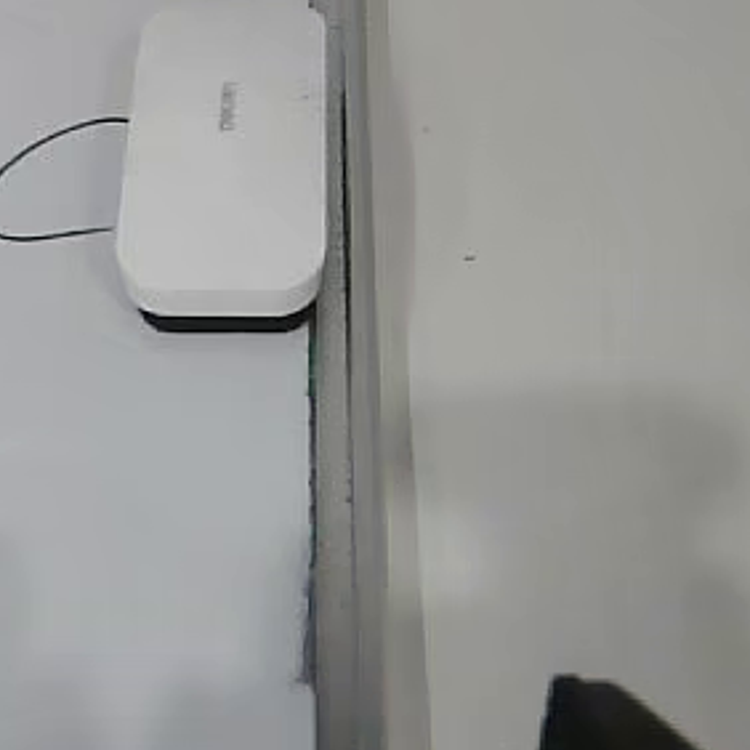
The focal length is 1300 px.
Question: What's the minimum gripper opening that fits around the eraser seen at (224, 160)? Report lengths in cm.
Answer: Roughly 6.2 cm.

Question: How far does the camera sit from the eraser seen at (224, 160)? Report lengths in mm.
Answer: Depth: 396 mm.

